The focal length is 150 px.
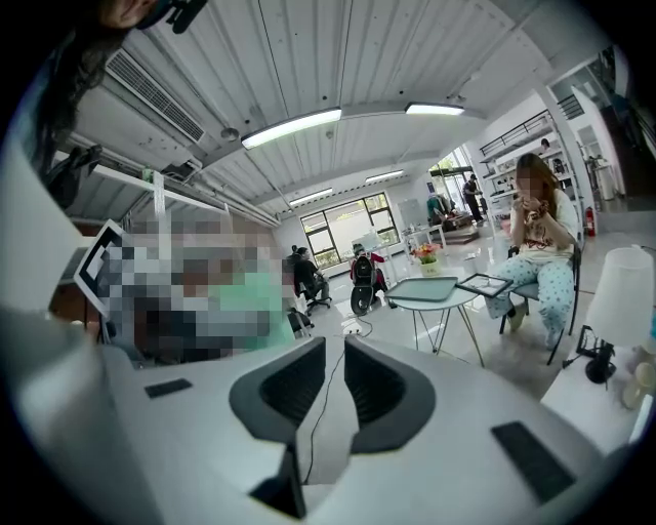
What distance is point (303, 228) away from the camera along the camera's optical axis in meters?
4.71

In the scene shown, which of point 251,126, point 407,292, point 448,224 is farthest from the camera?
point 448,224

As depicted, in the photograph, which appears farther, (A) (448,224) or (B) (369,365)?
(A) (448,224)

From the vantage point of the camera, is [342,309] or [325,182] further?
[325,182]

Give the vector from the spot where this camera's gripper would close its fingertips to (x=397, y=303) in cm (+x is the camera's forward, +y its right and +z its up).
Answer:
(57.0, 31.1, -14.0)

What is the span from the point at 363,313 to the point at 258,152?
294.6 centimetres

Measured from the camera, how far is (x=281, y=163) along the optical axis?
2.57 meters

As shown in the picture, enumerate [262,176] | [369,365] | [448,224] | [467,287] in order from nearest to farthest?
[369,365] → [467,287] → [262,176] → [448,224]

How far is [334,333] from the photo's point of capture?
189.3cm

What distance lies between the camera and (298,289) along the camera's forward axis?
2.68m

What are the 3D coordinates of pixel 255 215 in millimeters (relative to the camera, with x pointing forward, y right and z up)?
(3549, -1883, 1134)

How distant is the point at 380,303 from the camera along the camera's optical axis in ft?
7.46

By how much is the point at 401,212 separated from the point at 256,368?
216.29 inches

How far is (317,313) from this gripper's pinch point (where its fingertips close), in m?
2.81

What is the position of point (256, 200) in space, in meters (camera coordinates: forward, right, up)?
(3.484, -1.853, 1.512)

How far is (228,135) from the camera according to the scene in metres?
1.14

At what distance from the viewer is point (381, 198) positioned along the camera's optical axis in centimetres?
465.5

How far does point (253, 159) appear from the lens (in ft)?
7.08

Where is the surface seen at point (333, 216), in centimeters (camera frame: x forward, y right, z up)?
(470.0, 6.2, 138.3)

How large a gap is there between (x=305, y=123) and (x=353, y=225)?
348.6cm

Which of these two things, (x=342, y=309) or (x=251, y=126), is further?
(x=342, y=309)

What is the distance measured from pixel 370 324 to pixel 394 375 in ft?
6.37

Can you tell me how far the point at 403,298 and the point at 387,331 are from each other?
3.549 feet

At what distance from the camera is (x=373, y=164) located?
3.47 m

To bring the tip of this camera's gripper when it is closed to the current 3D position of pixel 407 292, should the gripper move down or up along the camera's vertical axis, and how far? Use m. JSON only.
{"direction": "down", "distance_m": 0.106}

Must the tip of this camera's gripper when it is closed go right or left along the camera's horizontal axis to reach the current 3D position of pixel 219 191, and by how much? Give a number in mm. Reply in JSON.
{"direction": "left", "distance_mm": 1764}

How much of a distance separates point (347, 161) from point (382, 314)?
3304 millimetres
